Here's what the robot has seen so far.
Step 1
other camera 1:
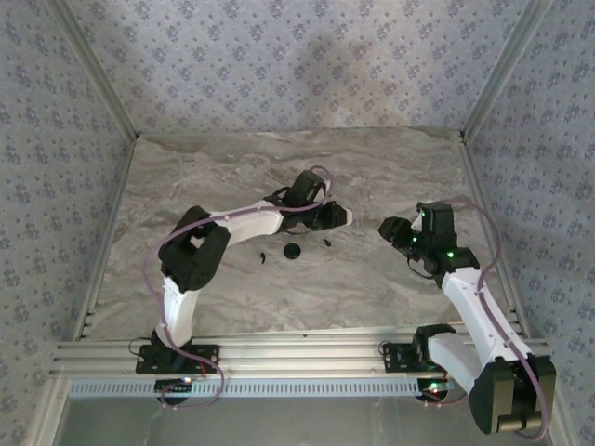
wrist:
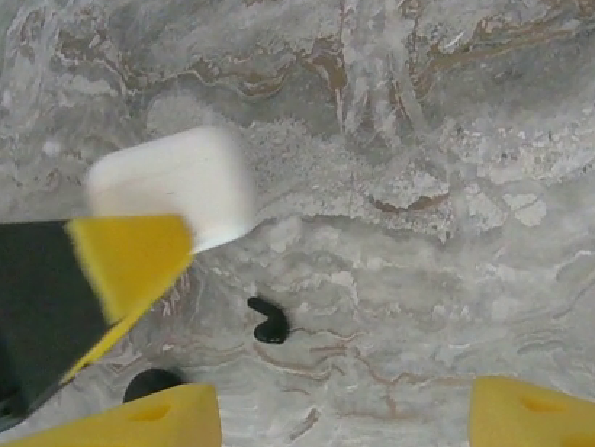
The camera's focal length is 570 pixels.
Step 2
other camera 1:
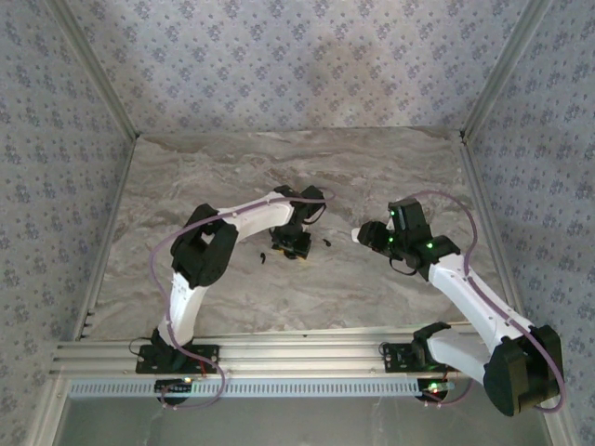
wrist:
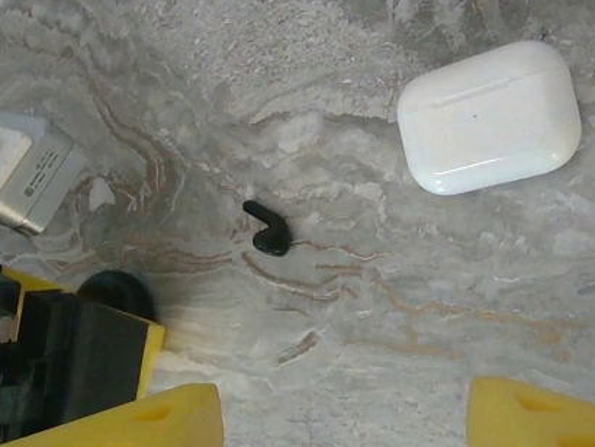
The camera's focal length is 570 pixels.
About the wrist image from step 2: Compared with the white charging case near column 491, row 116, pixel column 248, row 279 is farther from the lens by 83 millimeters.
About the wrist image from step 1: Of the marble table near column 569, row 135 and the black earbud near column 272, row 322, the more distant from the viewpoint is the black earbud.
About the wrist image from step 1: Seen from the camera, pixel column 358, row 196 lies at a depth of 259 millimeters.
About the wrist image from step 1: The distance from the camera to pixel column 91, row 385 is 414 millimeters.
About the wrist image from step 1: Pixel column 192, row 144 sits 187 millimeters from the camera.
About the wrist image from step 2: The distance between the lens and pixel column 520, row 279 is 193 millimeters.
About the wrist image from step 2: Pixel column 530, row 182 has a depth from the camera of 191 millimeters.
